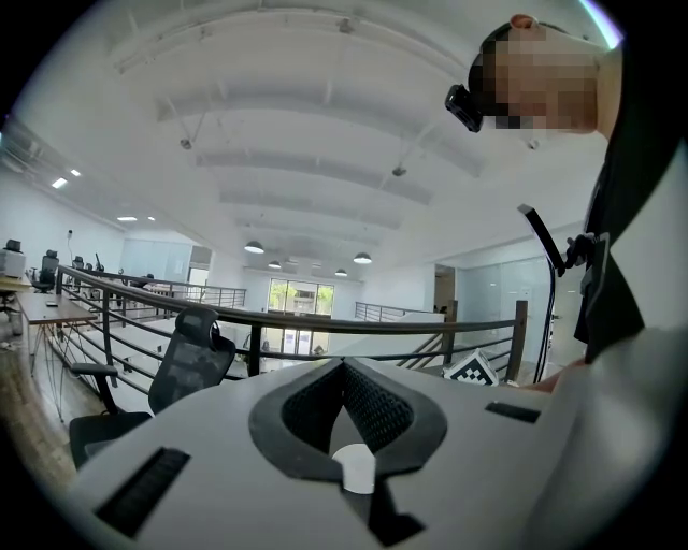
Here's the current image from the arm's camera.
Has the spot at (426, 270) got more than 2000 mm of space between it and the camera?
yes
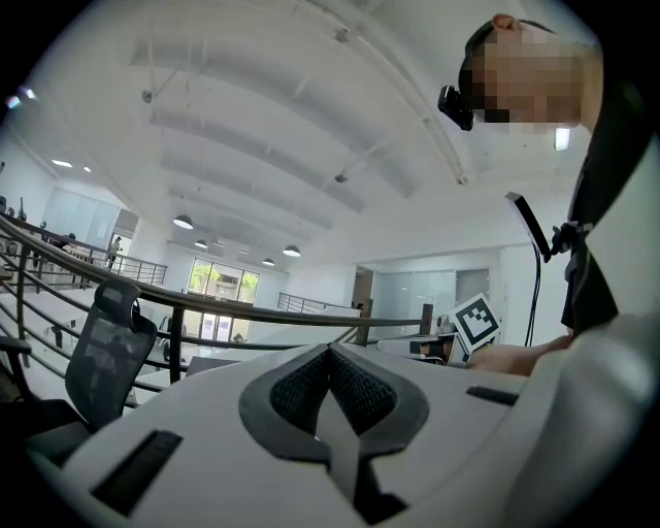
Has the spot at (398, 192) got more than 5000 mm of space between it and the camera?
no
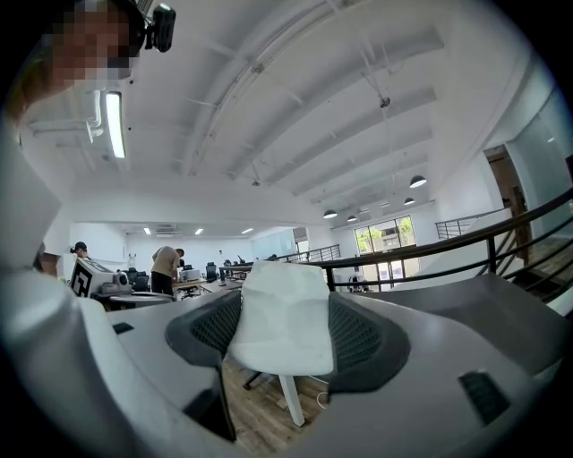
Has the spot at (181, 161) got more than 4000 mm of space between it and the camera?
no
